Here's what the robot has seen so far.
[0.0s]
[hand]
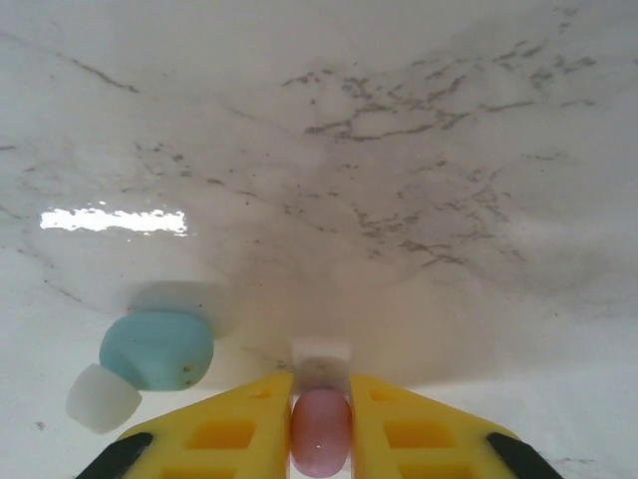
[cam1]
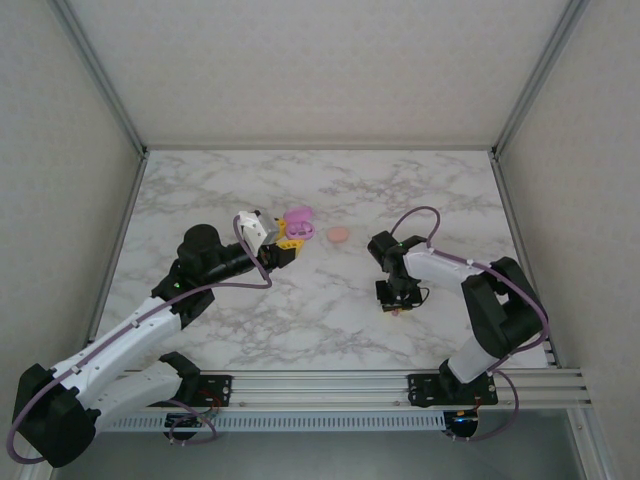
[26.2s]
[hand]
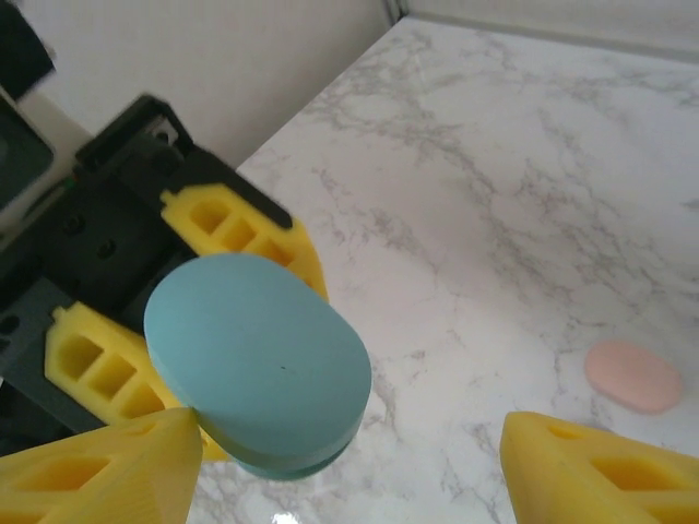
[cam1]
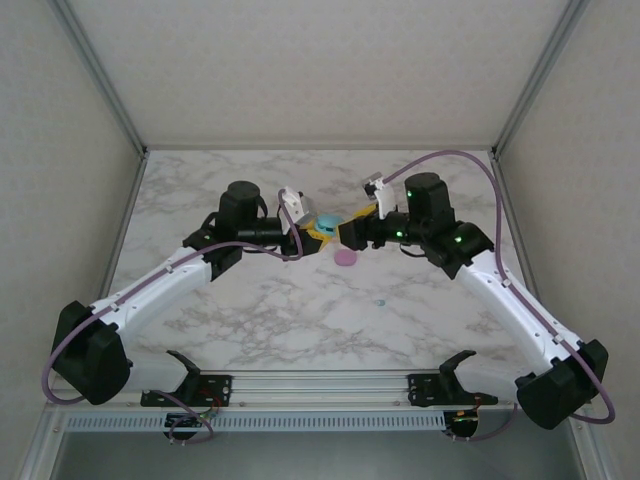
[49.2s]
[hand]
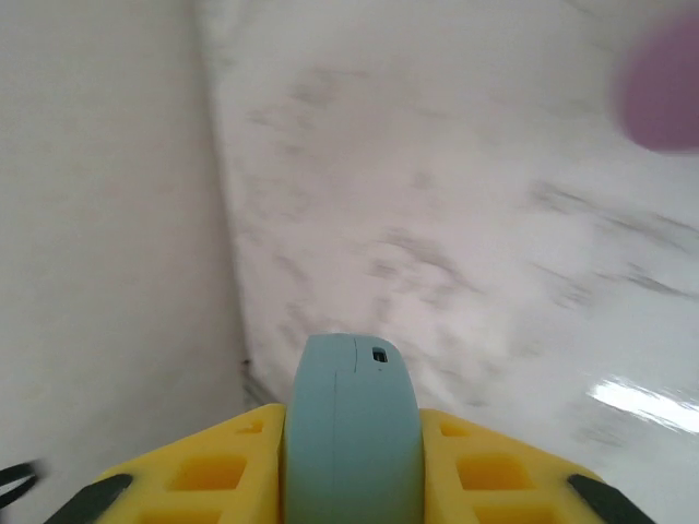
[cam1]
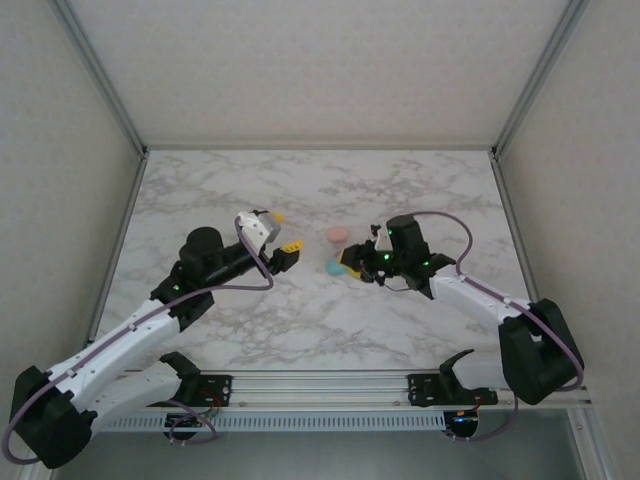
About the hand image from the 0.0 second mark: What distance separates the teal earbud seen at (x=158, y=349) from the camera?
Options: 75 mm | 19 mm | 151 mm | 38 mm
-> 75 mm
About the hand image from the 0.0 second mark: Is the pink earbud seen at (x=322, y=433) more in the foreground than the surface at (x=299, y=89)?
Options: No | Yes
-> No
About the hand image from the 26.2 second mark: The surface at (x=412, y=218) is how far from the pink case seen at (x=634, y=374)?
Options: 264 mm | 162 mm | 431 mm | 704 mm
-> 264 mm
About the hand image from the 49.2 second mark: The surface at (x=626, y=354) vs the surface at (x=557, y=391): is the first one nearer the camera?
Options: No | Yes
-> Yes
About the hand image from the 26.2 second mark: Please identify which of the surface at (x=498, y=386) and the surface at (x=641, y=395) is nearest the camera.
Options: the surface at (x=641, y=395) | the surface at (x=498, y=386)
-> the surface at (x=641, y=395)
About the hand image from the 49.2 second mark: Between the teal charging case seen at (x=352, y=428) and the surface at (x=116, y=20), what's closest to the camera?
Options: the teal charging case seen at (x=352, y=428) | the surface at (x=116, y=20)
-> the teal charging case seen at (x=352, y=428)
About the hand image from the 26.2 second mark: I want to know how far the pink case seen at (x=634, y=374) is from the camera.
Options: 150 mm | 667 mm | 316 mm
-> 316 mm
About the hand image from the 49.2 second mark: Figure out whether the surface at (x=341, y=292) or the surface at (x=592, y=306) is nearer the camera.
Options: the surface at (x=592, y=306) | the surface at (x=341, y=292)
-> the surface at (x=592, y=306)
